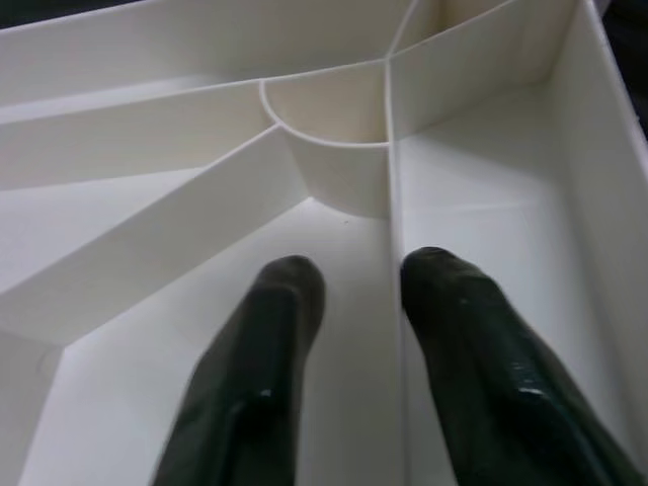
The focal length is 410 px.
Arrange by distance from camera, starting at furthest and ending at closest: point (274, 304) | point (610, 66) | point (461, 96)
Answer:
point (461, 96), point (610, 66), point (274, 304)

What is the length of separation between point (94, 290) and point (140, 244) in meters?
0.023

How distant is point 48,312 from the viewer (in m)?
0.130

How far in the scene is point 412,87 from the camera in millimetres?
130

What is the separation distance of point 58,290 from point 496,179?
14.1 cm

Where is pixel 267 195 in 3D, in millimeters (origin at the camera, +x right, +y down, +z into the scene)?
(-20, -16, 135)

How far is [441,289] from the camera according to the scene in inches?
3.02

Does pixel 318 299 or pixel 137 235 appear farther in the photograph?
pixel 137 235

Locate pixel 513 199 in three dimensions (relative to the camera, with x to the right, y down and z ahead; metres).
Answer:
(0.056, -0.013, 0.123)

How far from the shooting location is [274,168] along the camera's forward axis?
0.427 ft

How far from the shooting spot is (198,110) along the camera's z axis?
0.470ft

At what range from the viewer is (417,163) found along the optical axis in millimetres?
135

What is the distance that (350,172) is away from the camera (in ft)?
0.403

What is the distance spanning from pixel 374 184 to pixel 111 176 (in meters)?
0.119

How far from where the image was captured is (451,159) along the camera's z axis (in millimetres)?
134

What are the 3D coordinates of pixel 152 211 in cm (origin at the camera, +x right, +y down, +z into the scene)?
(-5.3, -1.0, 12.2)

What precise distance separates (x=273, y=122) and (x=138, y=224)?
5.2cm

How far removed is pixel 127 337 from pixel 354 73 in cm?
11.5

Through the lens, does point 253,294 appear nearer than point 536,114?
Yes

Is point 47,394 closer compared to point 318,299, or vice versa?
point 318,299

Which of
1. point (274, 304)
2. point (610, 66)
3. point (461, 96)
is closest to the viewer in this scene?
point (274, 304)

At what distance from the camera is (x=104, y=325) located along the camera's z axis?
0.464 feet

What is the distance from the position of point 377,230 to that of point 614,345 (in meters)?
0.067
